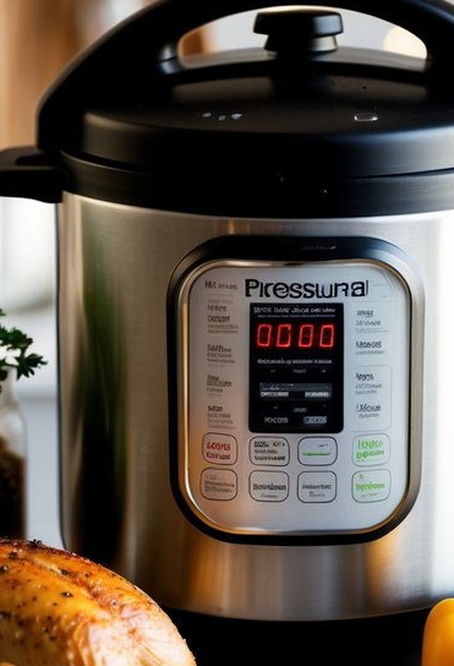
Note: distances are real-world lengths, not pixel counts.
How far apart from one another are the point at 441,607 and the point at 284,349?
0.61 ft

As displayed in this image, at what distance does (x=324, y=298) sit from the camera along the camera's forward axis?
3.35 feet

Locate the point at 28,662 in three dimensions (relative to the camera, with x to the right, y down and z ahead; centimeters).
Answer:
(-11, 18, 90)

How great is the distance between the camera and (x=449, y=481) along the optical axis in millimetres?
1075

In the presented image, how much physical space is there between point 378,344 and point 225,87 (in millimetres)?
205

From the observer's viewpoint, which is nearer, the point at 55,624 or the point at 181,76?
the point at 55,624

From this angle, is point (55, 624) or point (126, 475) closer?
point (55, 624)

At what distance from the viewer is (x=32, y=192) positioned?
1.14 meters

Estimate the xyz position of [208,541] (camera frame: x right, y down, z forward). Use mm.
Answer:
(-12, 133, 1063)

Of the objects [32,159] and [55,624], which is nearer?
[55,624]

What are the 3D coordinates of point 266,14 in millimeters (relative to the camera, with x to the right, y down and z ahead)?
(26, -214, 1116)

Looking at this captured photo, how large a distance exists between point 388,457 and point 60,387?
254 mm

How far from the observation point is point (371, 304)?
3.37 ft

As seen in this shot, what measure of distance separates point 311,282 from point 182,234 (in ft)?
0.28

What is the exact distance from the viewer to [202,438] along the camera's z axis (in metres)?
1.05

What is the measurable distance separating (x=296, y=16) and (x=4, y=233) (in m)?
1.50

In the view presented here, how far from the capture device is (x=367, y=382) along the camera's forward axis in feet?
3.40

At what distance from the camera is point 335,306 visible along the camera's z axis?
102cm

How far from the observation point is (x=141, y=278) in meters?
1.06

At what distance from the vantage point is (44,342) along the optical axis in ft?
8.50

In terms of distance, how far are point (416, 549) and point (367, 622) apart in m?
0.06
